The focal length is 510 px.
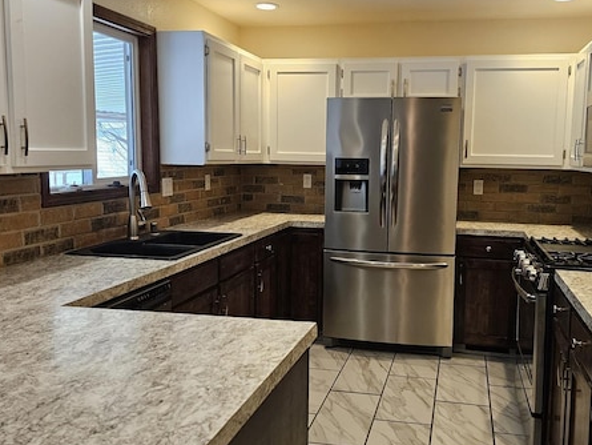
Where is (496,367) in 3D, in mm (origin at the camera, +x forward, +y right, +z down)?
(3368, 1355, 973)

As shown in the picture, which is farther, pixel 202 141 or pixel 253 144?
pixel 253 144

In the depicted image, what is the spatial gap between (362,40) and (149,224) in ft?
7.43

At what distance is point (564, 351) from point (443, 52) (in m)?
2.72

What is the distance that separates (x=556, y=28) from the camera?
12.0ft

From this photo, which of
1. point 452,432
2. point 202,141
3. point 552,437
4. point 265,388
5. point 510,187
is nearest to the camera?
point 265,388

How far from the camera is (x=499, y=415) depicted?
274 centimetres

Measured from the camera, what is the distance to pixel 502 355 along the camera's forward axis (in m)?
3.55

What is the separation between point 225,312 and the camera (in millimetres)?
2944

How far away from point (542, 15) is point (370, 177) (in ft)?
5.93

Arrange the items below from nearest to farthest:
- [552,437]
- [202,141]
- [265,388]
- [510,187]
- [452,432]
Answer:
[265,388], [552,437], [452,432], [202,141], [510,187]

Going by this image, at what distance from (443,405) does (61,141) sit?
234 centimetres

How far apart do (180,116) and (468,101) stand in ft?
6.63

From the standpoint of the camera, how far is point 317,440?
2567 mm

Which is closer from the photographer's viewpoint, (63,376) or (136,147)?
(63,376)

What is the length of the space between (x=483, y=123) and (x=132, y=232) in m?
2.49

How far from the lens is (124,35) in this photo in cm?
314

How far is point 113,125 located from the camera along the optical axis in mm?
3149

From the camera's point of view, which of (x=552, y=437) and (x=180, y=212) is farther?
(x=180, y=212)

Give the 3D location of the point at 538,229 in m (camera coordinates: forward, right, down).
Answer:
(3.42, 1.69, 0.05)

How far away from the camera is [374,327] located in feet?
11.9

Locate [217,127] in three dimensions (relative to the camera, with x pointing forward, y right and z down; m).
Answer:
(3.41, -0.51, -0.63)

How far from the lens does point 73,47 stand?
7.11 ft
